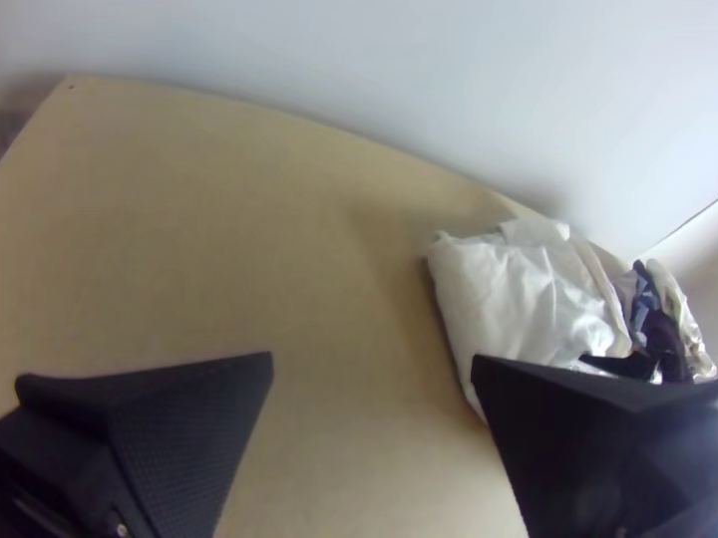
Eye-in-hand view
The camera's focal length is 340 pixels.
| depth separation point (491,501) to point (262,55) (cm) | 14.7 |
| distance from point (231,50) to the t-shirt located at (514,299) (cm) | 47.2 |
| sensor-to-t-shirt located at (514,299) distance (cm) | 31.2 |
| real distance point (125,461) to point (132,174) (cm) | 29.3 |
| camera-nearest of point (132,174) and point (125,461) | point (125,461) |
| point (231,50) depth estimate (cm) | 38.2 |
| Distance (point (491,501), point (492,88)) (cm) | 55.2 |
